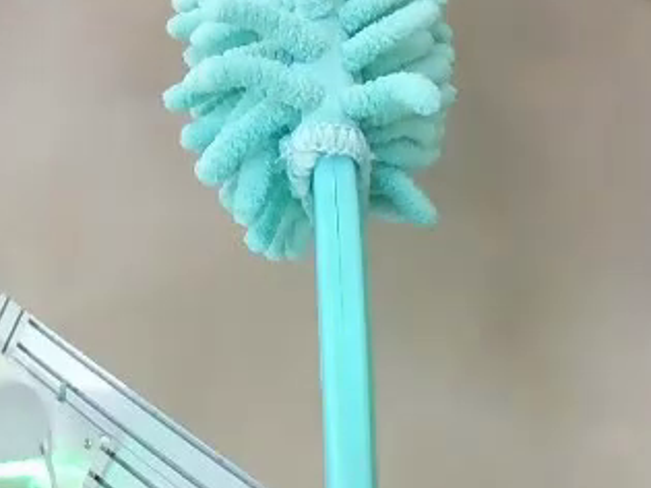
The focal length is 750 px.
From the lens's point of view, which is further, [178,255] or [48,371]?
[48,371]

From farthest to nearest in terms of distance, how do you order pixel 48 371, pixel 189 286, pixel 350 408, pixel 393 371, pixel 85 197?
pixel 48 371 → pixel 85 197 → pixel 189 286 → pixel 393 371 → pixel 350 408

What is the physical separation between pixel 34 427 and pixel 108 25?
1.286ft

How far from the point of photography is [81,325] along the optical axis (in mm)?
561

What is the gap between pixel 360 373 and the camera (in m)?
0.135

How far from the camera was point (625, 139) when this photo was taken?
17.30 inches

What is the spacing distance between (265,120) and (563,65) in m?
0.368

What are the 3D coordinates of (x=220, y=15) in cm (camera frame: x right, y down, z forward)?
(-2.3, -5.1, 16.0)

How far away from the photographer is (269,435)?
0.477m

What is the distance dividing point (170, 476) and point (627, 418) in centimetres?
42.3

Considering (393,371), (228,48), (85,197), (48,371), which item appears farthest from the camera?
(48,371)

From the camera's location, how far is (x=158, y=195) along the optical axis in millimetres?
565

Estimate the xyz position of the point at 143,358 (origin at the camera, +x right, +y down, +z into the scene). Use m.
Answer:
(-0.133, 0.082, 0.530)

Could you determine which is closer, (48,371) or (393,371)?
(393,371)

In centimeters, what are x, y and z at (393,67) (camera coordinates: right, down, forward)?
(1.5, -3.9, 15.9)

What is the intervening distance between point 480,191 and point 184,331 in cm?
22.7

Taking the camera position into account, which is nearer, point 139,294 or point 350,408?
point 350,408

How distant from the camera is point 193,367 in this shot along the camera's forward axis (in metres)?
0.513

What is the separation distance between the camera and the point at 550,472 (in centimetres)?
40.4

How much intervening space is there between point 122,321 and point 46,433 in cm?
23.4

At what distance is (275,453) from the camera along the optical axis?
1.547ft

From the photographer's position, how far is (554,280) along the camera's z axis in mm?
434

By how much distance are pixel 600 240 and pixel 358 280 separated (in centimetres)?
33.1
